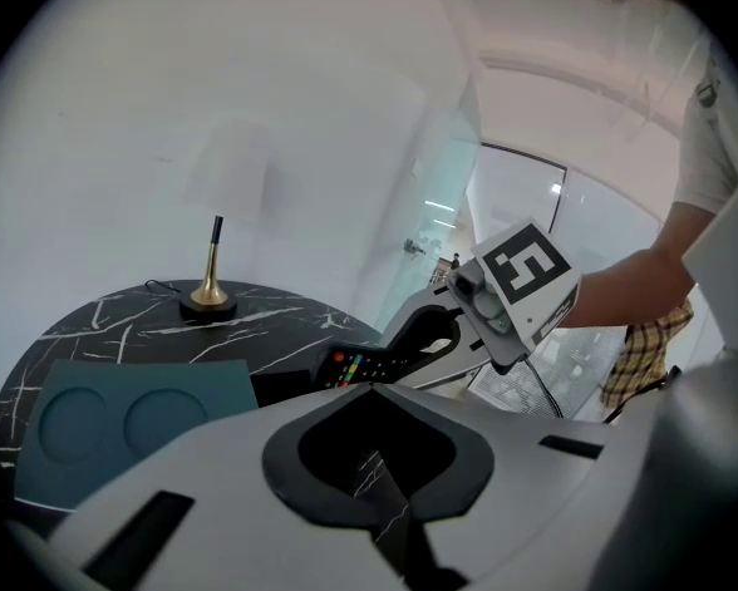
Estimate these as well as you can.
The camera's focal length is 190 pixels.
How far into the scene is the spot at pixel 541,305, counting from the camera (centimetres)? 9.7
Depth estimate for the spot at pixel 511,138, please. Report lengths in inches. 48.0
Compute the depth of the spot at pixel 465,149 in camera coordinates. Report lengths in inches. 47.9
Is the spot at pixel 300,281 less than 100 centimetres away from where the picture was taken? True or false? True.
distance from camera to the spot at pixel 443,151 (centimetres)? 103.1
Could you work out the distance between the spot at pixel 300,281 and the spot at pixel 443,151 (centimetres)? 124.0
